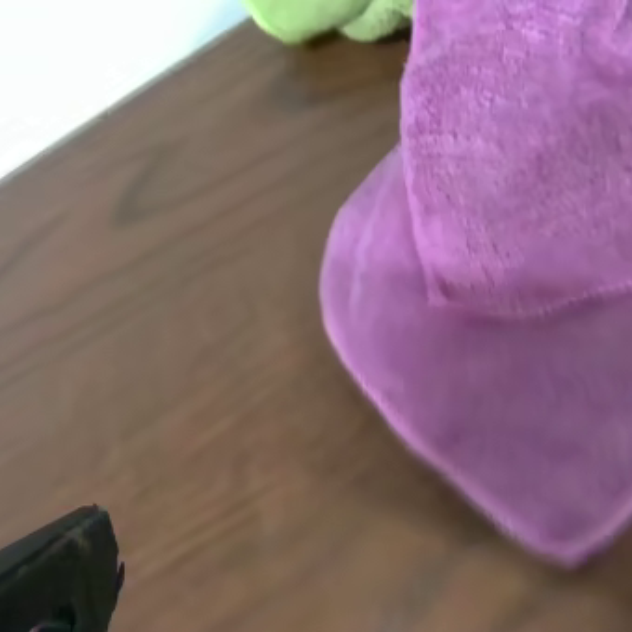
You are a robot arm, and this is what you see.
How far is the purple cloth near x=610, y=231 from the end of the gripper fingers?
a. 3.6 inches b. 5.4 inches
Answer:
b.
